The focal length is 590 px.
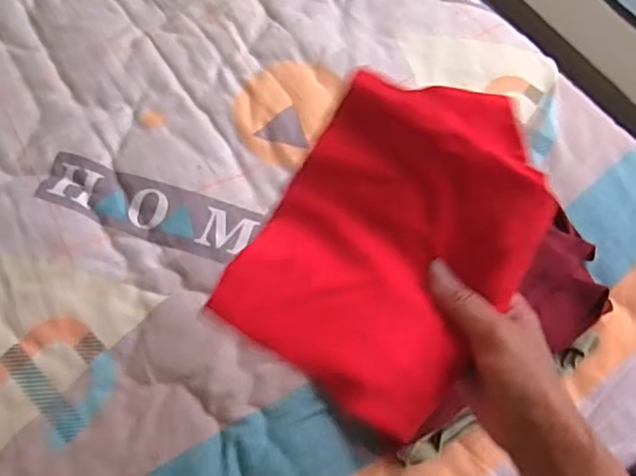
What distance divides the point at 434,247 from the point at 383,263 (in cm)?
3.4

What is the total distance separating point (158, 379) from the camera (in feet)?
1.877

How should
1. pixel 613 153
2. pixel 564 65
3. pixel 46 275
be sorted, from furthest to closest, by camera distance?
pixel 564 65
pixel 613 153
pixel 46 275

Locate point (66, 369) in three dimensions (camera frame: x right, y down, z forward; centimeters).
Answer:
(-24.4, 12.7, 57.2)

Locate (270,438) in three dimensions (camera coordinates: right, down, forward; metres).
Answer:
(-0.045, 0.187, 0.551)

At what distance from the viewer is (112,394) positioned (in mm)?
565

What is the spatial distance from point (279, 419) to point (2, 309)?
30.5 cm

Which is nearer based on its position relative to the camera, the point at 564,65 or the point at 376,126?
the point at 376,126

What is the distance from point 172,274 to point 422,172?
0.352 meters

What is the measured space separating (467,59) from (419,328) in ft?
1.629

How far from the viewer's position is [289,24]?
2.598ft

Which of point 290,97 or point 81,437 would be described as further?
point 290,97

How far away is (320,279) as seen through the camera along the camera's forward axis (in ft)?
1.185

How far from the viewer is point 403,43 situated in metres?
0.769

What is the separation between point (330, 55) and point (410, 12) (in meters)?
0.138

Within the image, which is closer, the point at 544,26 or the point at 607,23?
the point at 607,23

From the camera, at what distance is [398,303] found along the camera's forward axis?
1.190ft

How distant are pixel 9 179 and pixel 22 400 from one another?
261 mm

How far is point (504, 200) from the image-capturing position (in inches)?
14.08

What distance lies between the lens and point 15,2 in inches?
32.25

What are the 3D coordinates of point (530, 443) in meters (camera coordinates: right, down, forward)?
(0.121, 0.117, 0.336)

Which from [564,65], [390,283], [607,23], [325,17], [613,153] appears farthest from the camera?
[564,65]

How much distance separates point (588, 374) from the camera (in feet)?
1.880
